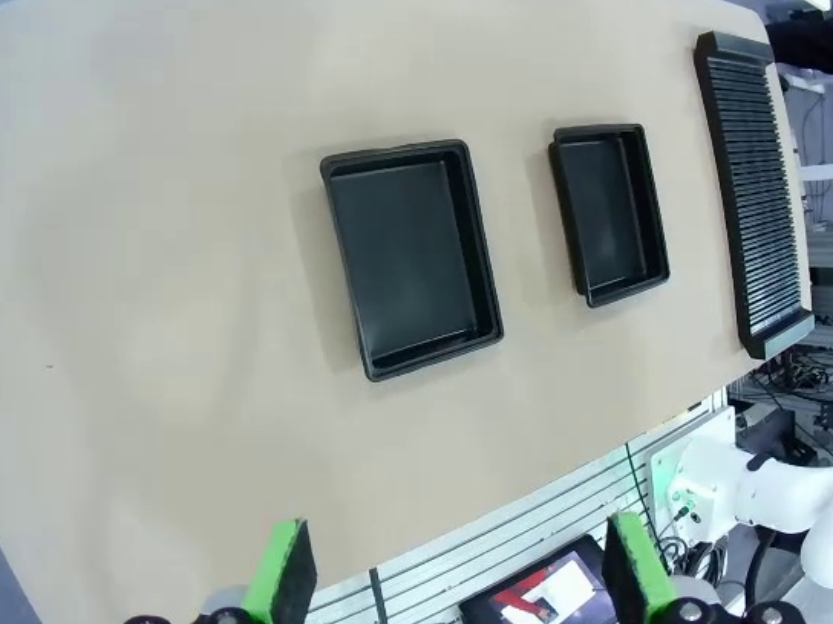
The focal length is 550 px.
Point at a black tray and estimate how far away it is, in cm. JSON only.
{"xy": [405, 202], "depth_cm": 48.2}
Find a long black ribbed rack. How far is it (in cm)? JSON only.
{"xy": [772, 320], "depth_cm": 76.2}
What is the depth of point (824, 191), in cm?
258.7
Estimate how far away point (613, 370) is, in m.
0.63
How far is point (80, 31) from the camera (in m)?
0.32
